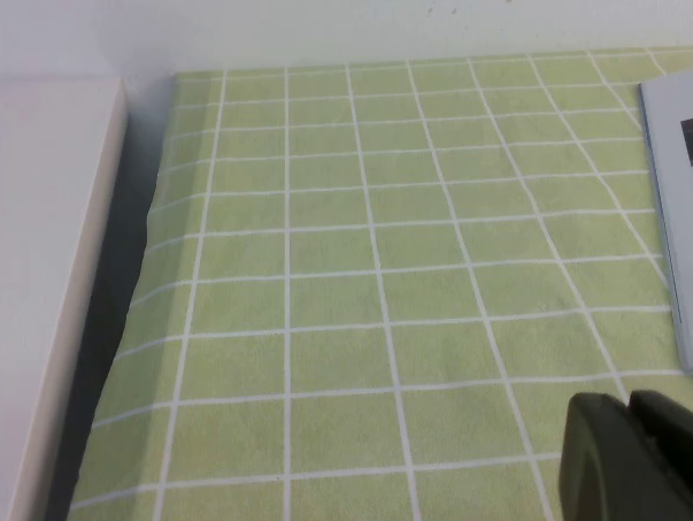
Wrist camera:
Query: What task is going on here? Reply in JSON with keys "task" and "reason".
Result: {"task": "unclear", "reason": "nothing is being held or moved, the gripper is just over a mostly empty surface"}
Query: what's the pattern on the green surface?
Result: grid of white lines
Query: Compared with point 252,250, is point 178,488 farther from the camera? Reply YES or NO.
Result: NO
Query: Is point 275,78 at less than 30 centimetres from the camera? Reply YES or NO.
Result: NO
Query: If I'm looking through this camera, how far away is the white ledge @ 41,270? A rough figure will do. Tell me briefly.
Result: Relative to the camera, the white ledge @ 41,270 sits at a depth of 39 centimetres.
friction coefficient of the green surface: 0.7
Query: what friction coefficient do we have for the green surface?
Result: 0.7
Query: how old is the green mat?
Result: Can't tell its age from the photo.
